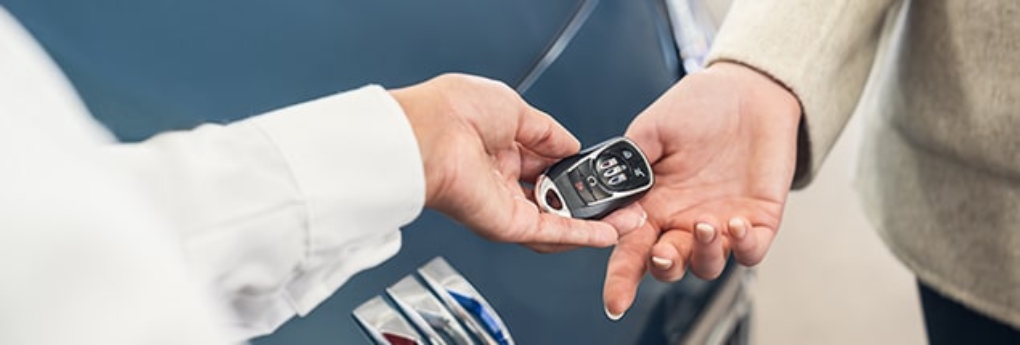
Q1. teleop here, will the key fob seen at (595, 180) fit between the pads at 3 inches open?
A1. yes

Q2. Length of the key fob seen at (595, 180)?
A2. 2.8 inches

